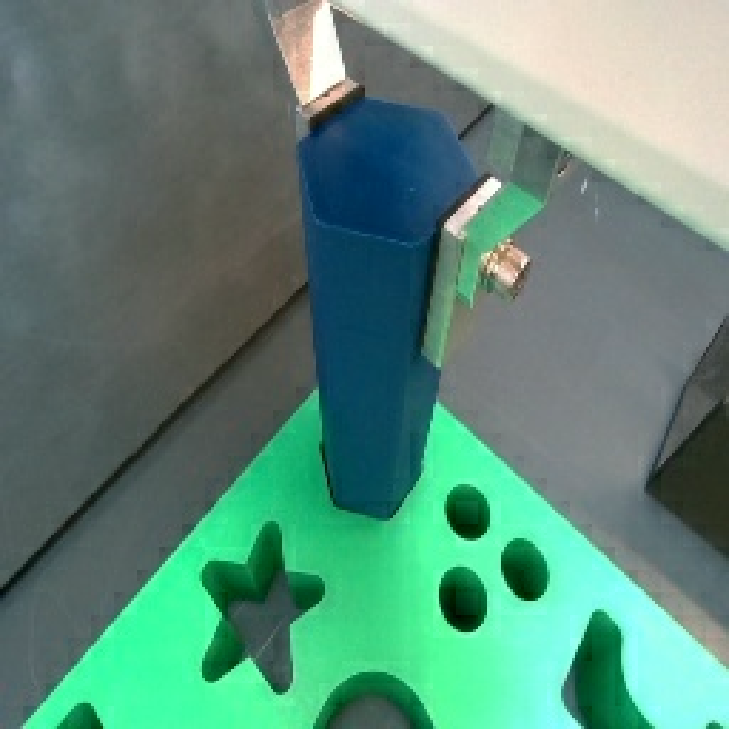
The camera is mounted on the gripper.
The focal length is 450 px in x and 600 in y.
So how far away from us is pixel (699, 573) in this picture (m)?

It's about 0.252 m away.

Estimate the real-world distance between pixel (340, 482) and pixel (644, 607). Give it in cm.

About 14.2 cm, straight-line.

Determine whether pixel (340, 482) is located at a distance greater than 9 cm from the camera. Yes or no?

Yes.

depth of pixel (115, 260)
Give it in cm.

Depth: 26.9 cm.

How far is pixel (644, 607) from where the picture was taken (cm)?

About 19.6 cm from the camera.

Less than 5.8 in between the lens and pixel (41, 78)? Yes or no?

No.

